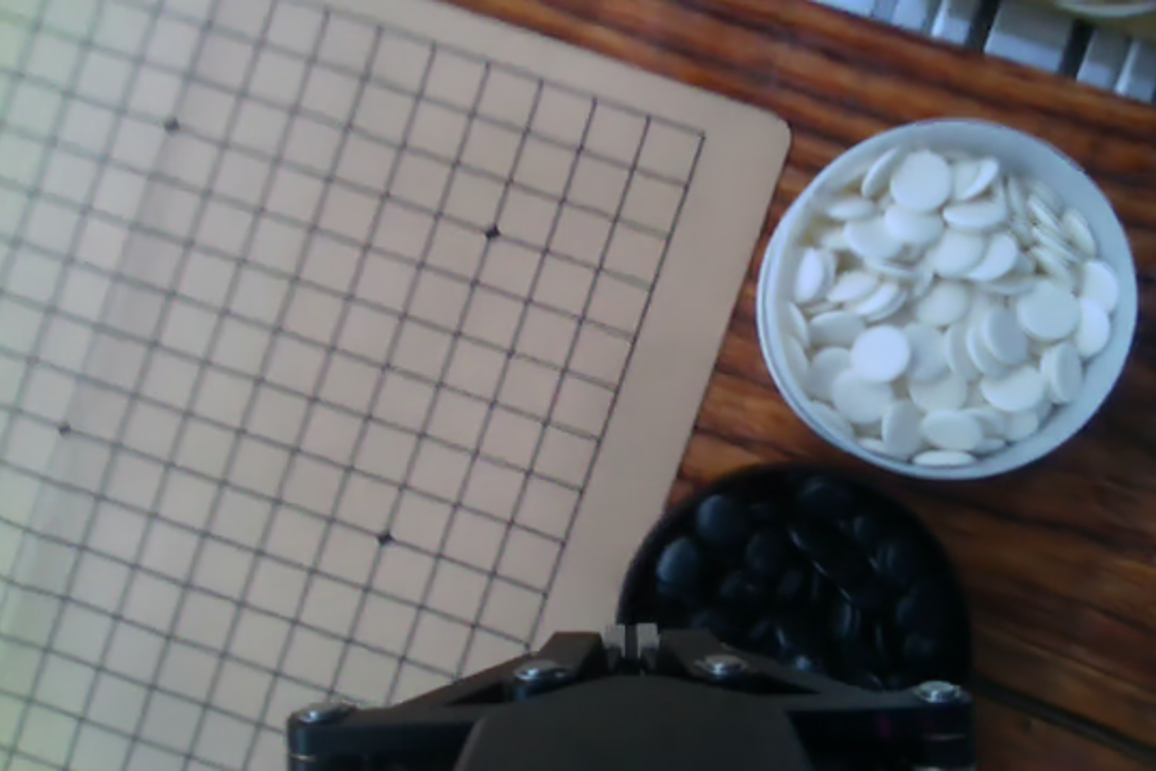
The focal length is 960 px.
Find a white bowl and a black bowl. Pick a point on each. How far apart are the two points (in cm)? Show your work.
White bowl: pixel (1030, 157), depth ≈ 35.2 cm
Black bowl: pixel (793, 564), depth ≈ 35.5 cm
Gap across the image ≈ 17.1 cm
Depth gap = 35.5 - 35.2 = 0.3 cm
Total distance = sqrt(gap across the image^2 + depth gap^2) = sqrt(17.1^2 + 0.3^2) = 17.1 cm
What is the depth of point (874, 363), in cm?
34.6
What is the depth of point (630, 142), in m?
0.398
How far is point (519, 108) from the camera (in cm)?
39.9
